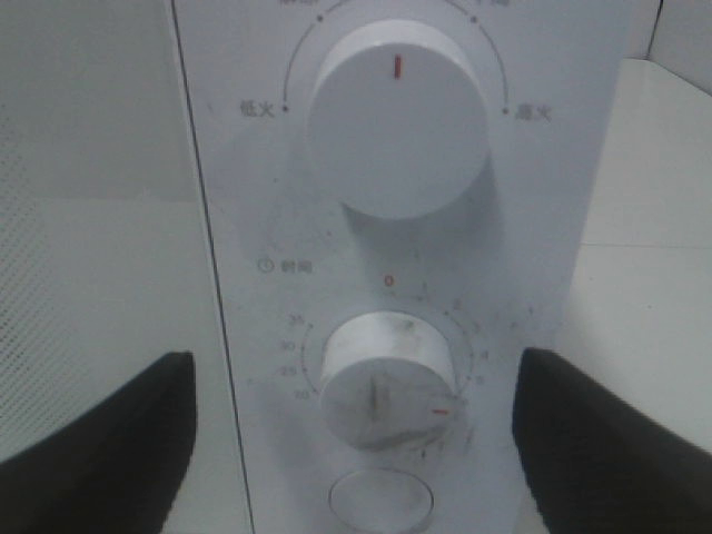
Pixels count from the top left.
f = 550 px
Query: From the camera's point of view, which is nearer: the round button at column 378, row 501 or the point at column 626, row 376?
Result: round button at column 378, row 501
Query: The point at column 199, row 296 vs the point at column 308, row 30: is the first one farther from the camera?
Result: Yes.
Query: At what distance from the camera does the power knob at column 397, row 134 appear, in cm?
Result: 10.8
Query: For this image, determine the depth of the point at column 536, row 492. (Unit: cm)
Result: 11.1
